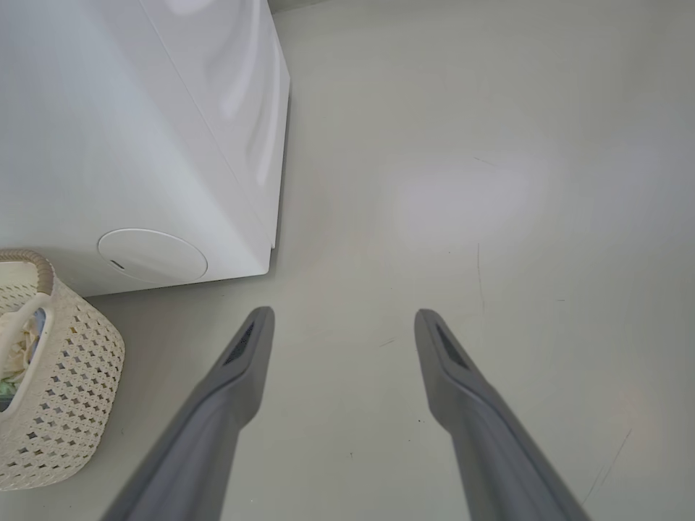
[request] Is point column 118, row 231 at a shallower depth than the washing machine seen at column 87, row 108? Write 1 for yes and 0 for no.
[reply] 0
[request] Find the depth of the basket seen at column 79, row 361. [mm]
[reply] That's 320 mm.
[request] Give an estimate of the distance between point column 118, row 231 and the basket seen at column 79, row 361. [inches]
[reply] Roughly 5.0 in.
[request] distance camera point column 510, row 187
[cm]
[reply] Roughly 43.1 cm.
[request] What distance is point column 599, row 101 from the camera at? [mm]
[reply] 482 mm from the camera.
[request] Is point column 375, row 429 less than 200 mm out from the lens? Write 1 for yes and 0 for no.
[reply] 0
